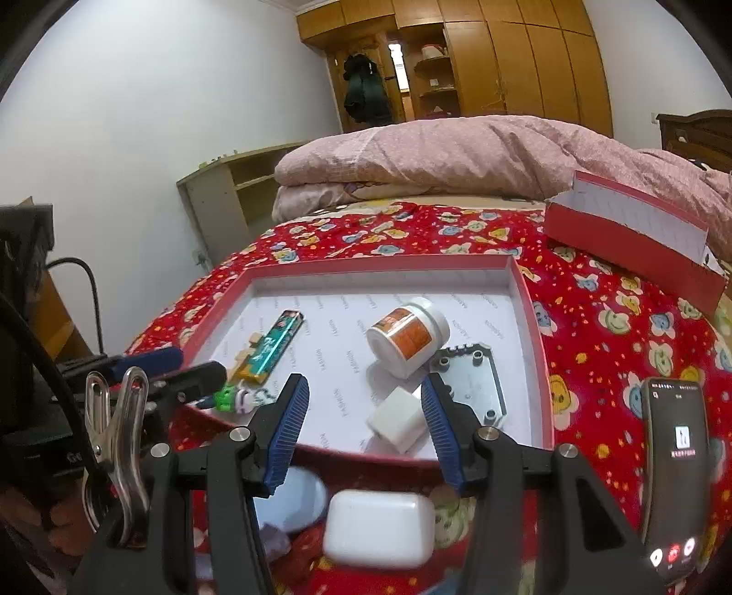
Question: What's the camera's distance to the white charger plug located at column 397, row 421?
1. 65 mm 2. 142 mm
Answer: 2. 142 mm

Question: What's the camera's distance to the grey metal plate located at column 475, row 382?
1. 169 mm 2. 106 mm
Answer: 1. 169 mm

Question: What's the camera's distance to the orange label located at column 404, row 337?
1. 109 mm 2. 169 mm
Answer: 2. 169 mm

Question: What's the camera's distance to the white earbud case located at column 379, row 529?
1. 66 mm 2. 41 mm 3. 166 mm 4. 104 mm
Answer: 4. 104 mm

Question: What's the camera's distance to the point at column 418, row 444?
1. 246 mm 2. 88 mm 3. 413 mm 4. 147 mm
Answer: 4. 147 mm

Question: What's the camera's distance to the pink quilt located at column 457, row 151?
1. 601 mm 2. 429 mm
Answer: 1. 601 mm

